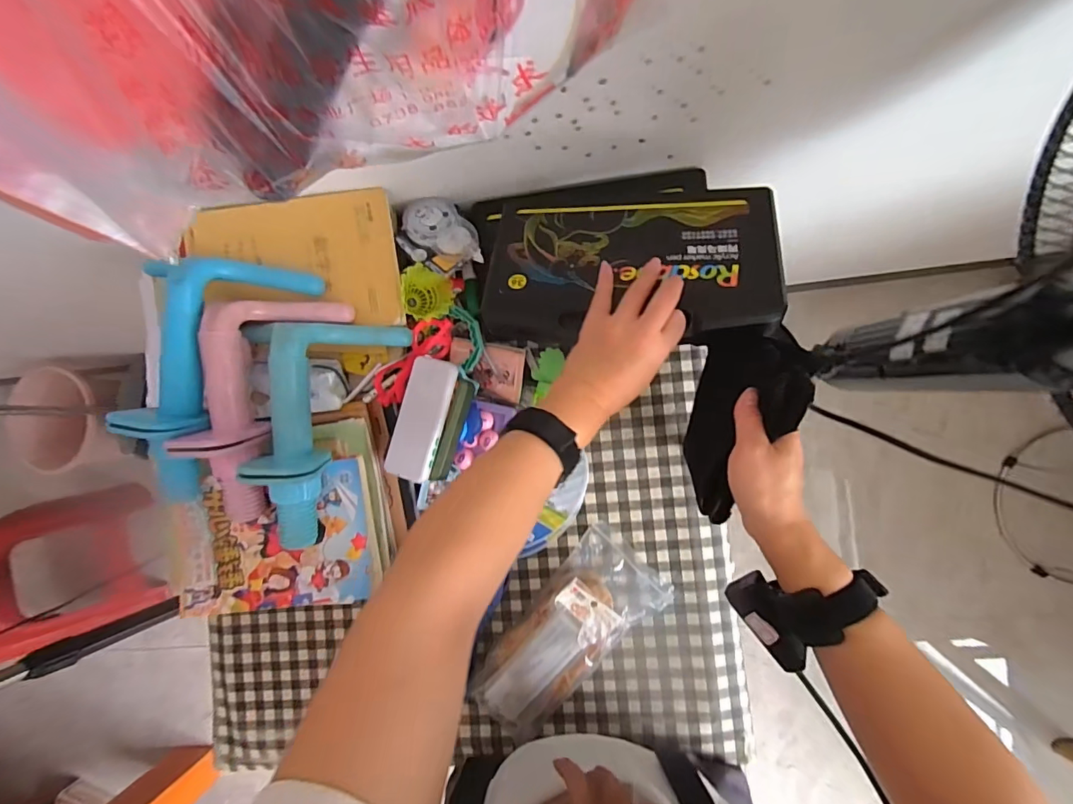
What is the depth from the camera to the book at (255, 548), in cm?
49.5
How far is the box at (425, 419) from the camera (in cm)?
50.2
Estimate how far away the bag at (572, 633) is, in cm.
53.3
